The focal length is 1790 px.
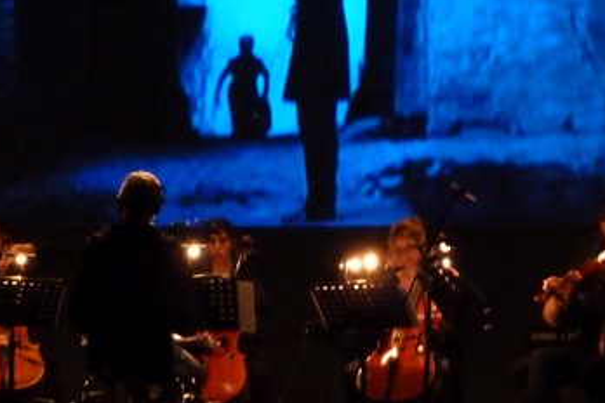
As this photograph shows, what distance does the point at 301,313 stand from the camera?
36.3ft

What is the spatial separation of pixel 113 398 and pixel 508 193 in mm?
2908

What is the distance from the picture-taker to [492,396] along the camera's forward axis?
35.5ft

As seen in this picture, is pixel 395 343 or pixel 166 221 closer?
pixel 395 343

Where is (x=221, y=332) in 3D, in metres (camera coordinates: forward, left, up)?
(9.78, 0.44, -0.71)

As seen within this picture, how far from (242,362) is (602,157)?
2.50 meters

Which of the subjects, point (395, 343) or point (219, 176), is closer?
point (395, 343)

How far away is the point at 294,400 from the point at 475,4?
2650 mm

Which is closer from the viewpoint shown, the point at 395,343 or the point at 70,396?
the point at 395,343

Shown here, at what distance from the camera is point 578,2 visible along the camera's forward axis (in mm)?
10654

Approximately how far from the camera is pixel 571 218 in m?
10.7

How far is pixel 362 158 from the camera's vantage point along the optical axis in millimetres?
10960

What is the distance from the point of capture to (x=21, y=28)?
1139 cm

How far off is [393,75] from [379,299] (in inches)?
106

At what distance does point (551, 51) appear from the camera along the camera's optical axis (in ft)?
34.9

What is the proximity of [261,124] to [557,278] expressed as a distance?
116 inches

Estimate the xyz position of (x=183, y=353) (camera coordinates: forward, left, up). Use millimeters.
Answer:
(9880, 653, -832)

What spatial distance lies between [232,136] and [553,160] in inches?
77.8

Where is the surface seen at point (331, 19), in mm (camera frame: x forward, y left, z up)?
(10973, -177, 1115)

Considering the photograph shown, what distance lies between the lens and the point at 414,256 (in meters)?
9.75

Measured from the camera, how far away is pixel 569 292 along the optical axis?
8587 mm
